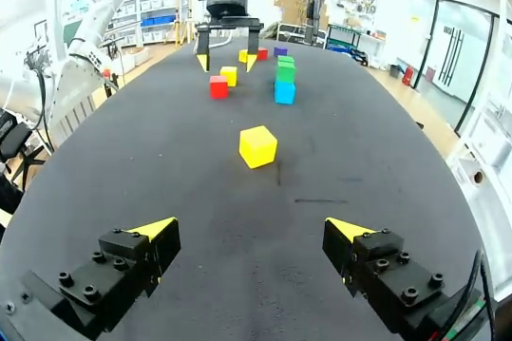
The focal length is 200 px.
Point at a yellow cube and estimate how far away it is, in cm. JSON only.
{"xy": [257, 142], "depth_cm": 20.4}
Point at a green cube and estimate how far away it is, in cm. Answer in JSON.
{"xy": [285, 71], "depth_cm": 31.7}
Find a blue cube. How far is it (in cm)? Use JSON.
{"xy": [285, 91], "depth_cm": 32.2}
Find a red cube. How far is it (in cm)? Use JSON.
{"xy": [219, 90], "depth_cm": 32.5}
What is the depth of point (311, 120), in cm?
30.0
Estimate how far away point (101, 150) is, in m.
0.213
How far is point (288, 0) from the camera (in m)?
3.095
